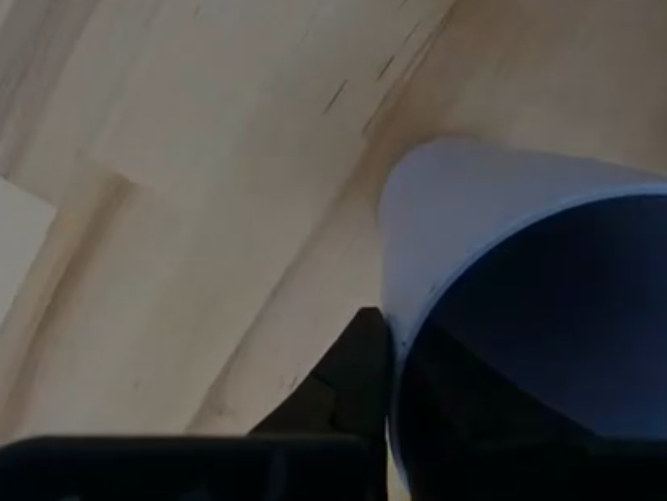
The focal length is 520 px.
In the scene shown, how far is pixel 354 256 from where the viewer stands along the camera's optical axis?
23.2 centimetres

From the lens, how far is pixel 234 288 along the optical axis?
0.767ft

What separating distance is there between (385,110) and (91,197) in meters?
0.128

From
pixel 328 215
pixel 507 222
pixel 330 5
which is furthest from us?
pixel 328 215

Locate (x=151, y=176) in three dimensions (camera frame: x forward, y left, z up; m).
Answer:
(0.218, 0.076, 0.031)

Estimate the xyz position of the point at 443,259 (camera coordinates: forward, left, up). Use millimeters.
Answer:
(87, -18, -1)

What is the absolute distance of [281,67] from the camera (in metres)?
0.208

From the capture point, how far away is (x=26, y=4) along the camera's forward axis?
0.196 meters

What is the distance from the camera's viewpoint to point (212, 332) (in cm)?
24.0

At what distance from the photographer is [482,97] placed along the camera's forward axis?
0.215 metres

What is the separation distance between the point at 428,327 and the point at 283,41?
153 mm

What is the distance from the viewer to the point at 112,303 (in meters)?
0.233

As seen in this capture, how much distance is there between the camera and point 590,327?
147 mm

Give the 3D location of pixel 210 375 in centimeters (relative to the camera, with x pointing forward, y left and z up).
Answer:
(24.6, 5.7, -5.9)

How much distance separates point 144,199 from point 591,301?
17.3 cm

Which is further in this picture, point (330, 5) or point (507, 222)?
point (330, 5)

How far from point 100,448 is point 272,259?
0.197m

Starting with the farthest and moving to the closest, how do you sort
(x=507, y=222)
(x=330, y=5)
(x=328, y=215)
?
(x=328, y=215) > (x=330, y=5) > (x=507, y=222)

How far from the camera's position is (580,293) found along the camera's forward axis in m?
0.155

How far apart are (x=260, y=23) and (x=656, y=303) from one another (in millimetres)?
166

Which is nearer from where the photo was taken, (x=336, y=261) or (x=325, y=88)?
(x=325, y=88)

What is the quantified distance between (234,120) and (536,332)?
0.139 metres

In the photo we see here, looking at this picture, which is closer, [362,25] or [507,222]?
[507,222]
